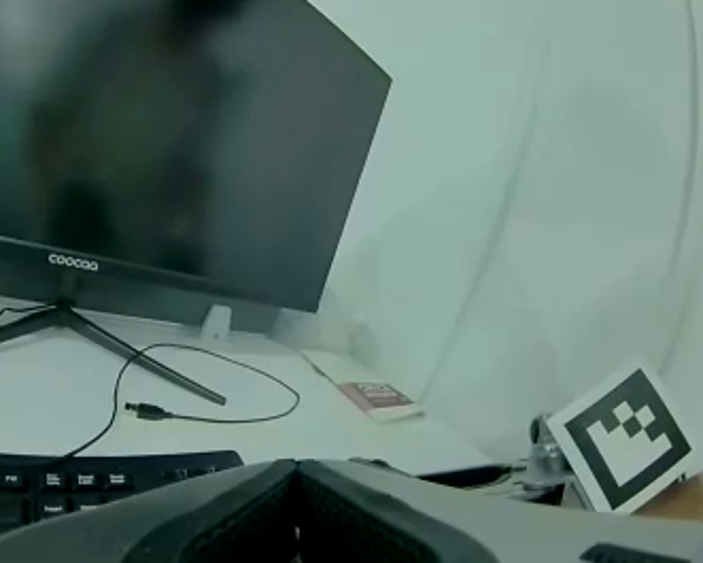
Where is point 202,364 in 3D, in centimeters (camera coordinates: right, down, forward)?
(-18.8, 10.6, 37.2)

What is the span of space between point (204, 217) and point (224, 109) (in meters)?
0.11

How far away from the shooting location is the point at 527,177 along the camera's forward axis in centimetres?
54.7

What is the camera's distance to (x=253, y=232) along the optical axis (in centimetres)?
34.5

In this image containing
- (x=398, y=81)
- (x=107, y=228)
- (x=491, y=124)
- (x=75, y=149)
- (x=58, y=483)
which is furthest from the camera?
(x=398, y=81)

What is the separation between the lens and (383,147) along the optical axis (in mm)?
788

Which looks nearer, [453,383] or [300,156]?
[300,156]

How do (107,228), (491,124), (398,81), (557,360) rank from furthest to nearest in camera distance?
(398,81)
(491,124)
(557,360)
(107,228)

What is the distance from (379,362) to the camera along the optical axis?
65.2cm

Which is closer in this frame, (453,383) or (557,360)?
(557,360)

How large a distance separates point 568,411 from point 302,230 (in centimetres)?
32.8

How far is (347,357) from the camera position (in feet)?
2.09

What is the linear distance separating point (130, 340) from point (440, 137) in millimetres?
704

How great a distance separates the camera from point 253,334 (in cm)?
53.8

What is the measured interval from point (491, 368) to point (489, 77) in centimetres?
59.5

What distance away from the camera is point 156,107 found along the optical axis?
9.20 inches

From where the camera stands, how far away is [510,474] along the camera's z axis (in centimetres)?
19.4

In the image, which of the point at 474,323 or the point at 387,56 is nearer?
the point at 474,323

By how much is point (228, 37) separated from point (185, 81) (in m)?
0.07

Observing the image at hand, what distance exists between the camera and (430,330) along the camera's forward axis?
0.60m

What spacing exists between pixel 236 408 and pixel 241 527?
0.28 m

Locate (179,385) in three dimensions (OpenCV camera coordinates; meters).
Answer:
(-0.182, 0.112, 0.300)

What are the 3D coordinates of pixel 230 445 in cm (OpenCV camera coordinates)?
(-10.6, 14.9, 25.4)
